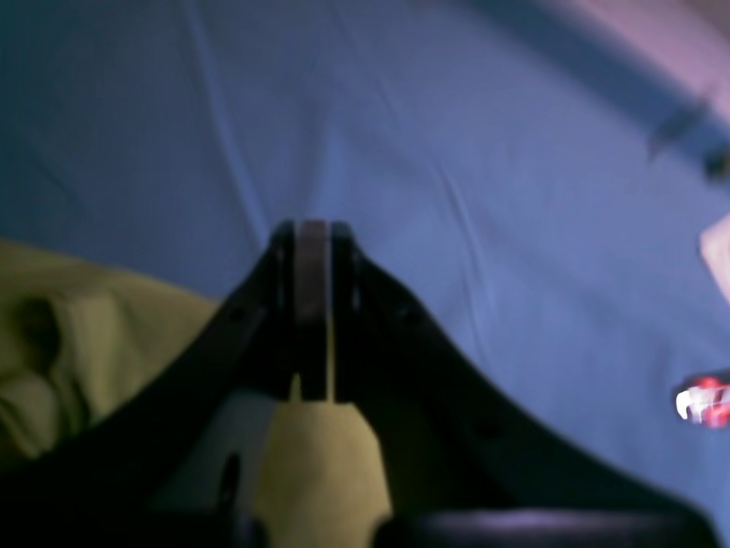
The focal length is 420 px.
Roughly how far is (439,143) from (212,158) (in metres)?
0.170

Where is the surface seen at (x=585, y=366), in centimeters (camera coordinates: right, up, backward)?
(16.0, -6.8, -32.3)

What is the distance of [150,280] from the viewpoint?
8.90 inches

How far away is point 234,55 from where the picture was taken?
285mm

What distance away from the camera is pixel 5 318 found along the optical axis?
7.54 inches

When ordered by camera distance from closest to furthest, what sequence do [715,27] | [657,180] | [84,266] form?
[84,266] < [657,180] < [715,27]

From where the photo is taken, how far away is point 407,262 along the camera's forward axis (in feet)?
0.961

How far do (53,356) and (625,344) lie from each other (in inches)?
15.12

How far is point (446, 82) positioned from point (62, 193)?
0.291m

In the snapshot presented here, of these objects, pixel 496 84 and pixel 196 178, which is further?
pixel 496 84

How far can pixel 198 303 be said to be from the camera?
0.229 meters

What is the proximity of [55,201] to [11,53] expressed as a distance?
102 mm

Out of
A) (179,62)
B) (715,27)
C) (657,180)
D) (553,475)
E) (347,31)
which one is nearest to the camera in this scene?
(553,475)

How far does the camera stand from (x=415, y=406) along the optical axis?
6.8 centimetres

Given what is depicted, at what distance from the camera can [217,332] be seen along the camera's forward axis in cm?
7.5

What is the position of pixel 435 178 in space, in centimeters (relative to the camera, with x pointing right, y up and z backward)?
(5.1, 7.1, -31.9)

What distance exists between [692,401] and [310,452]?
305mm

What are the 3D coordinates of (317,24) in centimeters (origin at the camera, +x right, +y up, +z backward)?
(-3.7, 19.1, -31.7)

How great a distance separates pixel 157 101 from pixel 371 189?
153 millimetres

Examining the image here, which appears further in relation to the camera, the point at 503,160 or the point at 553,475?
the point at 503,160

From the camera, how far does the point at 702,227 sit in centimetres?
40.6

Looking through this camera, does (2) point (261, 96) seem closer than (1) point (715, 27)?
Yes

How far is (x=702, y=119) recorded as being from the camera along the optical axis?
449mm
